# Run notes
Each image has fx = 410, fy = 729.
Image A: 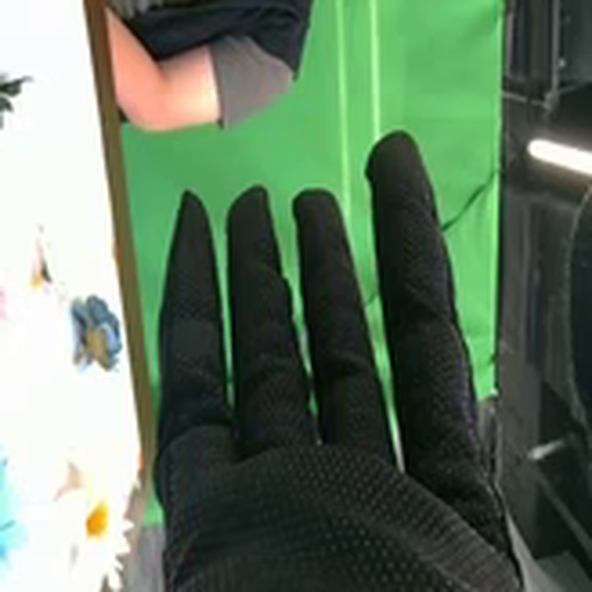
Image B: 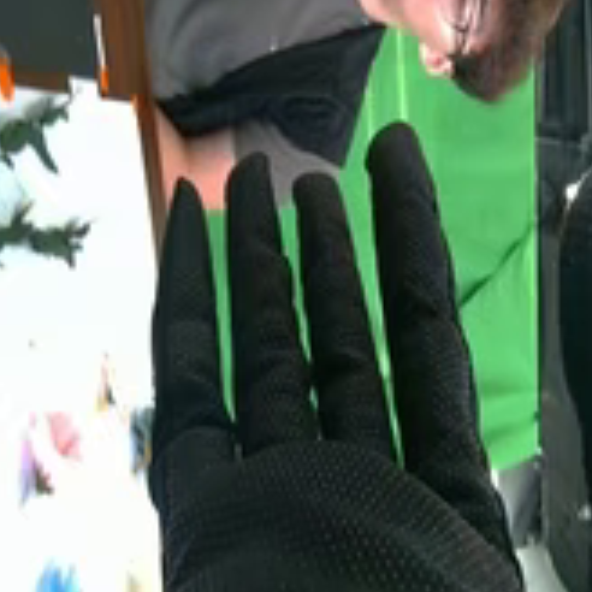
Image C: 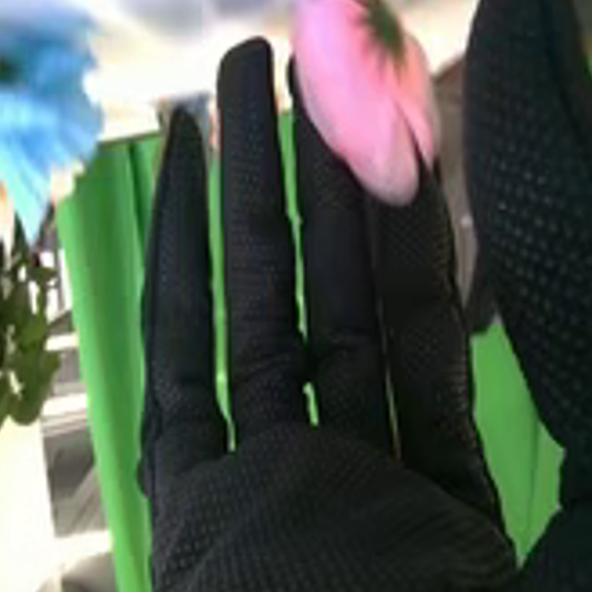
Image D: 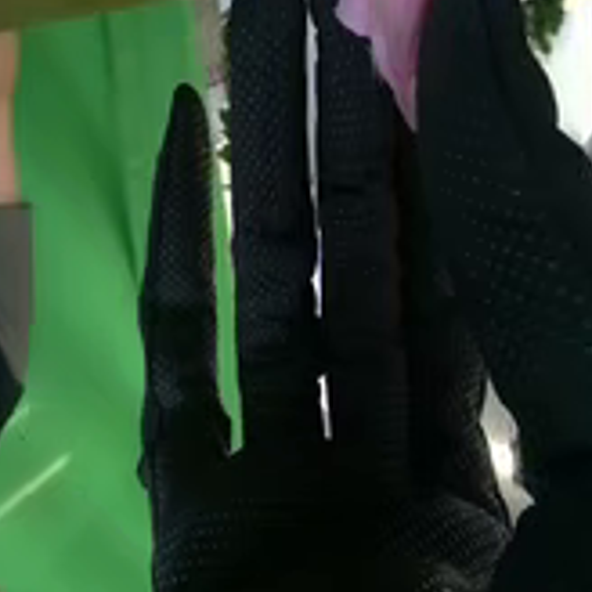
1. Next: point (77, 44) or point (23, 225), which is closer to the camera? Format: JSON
{"estimate": "point (23, 225)"}
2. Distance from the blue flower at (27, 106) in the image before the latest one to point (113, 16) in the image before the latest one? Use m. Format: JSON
{"estimate_m": 0.026}
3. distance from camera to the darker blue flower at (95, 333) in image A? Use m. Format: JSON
{"estimate_m": 0.346}
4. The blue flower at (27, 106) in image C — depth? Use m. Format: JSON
{"estimate_m": 0.110}
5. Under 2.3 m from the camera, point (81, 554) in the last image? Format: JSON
{"estimate": true}
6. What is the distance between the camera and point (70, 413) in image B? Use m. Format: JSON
{"estimate_m": 0.281}
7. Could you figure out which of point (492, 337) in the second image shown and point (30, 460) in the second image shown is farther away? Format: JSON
{"estimate": "point (492, 337) in the second image shown"}
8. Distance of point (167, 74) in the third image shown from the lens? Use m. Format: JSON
{"estimate_m": 0.181}
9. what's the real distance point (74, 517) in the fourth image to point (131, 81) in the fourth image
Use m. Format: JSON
{"estimate_m": 0.705}
